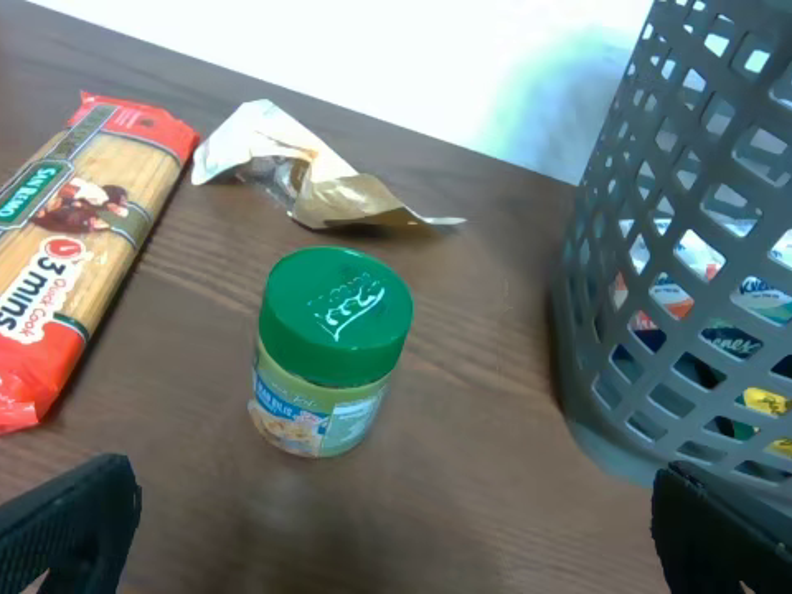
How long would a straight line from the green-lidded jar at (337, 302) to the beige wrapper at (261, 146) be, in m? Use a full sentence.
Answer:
A string stretched from the green-lidded jar at (337, 302) to the beige wrapper at (261, 146) would measure 0.228 m.
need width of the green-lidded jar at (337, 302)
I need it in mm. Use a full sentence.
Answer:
A grasp on the green-lidded jar at (337, 302) requires a jaw opening of about 59 mm.
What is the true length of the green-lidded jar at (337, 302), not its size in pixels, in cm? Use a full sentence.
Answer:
The real-world length of the green-lidded jar at (337, 302) comes to approximately 9.9 cm.
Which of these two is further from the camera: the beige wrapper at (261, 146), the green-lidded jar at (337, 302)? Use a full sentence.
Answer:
Seen from the camera, of the beige wrapper at (261, 146) and the green-lidded jar at (337, 302) the further one is the beige wrapper.
